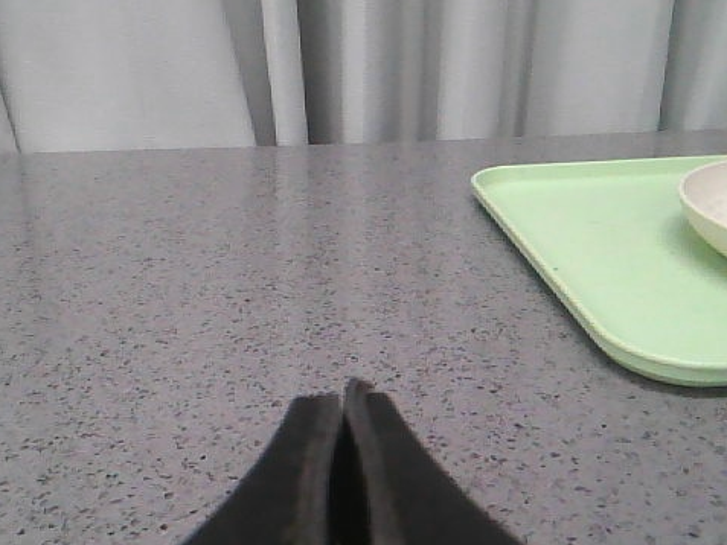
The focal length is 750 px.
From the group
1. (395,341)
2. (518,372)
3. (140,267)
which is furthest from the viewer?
(140,267)

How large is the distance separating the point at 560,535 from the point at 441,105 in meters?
0.495

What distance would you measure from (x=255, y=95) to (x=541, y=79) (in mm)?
252

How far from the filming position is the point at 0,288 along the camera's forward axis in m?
0.372

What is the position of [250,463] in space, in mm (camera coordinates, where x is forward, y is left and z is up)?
(244, 37, -63)

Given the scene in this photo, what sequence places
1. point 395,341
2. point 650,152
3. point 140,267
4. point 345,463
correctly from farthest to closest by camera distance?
1. point 650,152
2. point 140,267
3. point 395,341
4. point 345,463

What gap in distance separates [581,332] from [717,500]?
0.106 meters

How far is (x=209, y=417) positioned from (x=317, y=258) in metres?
0.154

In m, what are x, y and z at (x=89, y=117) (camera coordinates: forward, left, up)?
(0.613, 0.227, 0.128)

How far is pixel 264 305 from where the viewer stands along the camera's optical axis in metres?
0.352

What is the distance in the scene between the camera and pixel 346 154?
0.607 m

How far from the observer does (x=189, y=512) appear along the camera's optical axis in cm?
22.3

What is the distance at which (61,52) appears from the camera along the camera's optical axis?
1.935ft

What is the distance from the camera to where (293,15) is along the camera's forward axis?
1.970 ft

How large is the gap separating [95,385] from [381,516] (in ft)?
0.765

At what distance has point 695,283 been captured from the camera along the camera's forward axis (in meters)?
0.366

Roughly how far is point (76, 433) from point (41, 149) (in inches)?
16.86

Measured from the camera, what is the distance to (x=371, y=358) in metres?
0.307

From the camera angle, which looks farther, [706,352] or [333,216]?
[333,216]

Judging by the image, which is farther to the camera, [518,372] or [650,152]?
[650,152]

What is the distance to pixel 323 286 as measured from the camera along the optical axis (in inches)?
14.60

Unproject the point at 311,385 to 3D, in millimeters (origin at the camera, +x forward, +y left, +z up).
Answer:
(288, 20, -44)

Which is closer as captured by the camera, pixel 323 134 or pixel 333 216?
pixel 333 216
